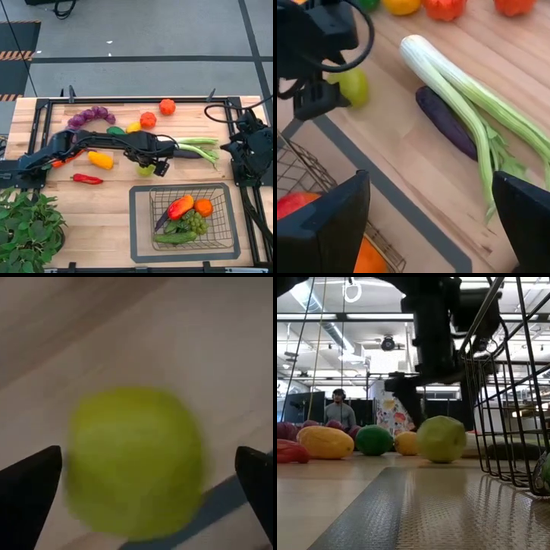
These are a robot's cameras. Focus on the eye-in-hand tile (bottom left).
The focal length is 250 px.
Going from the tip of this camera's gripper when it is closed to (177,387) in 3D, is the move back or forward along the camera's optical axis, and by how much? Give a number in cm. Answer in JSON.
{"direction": "forward", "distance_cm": 4.5}

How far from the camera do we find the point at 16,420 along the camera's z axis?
0.490 feet

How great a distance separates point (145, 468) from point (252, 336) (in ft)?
0.344

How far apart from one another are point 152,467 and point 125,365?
0.064 metres

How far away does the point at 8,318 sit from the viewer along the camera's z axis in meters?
0.134

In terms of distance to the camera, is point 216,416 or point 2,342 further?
point 216,416

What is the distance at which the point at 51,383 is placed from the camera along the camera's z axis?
14.6cm

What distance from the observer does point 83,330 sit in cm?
14.0

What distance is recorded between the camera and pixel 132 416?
11.7cm

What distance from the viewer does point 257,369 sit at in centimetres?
15.7

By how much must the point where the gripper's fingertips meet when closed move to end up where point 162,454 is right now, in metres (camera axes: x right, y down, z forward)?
(0.005, -0.001, 0.007)

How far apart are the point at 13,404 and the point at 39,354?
0.034m

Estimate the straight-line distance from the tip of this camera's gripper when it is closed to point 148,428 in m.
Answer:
0.015

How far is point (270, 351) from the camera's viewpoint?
0.155m

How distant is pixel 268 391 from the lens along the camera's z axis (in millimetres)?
161

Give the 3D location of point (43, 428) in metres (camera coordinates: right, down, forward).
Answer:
(-0.058, 0.009, 0.152)

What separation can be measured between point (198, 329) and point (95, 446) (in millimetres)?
92

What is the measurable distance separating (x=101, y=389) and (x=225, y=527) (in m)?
0.140

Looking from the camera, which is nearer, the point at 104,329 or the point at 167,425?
the point at 167,425

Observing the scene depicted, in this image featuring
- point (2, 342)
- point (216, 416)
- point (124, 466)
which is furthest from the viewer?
point (216, 416)

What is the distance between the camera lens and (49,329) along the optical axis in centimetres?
13.8

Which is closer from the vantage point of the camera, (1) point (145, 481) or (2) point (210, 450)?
(1) point (145, 481)

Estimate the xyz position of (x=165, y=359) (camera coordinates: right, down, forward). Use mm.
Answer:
(17, -32, 149)

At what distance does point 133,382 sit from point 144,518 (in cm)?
7.7

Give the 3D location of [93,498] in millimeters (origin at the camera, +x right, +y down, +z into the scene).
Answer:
(-21, 41, 118)

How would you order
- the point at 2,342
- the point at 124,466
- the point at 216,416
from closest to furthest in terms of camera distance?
1. the point at 124,466
2. the point at 2,342
3. the point at 216,416

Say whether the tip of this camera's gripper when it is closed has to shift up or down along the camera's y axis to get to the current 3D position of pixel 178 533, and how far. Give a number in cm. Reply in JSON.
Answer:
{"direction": "down", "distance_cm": 6.9}
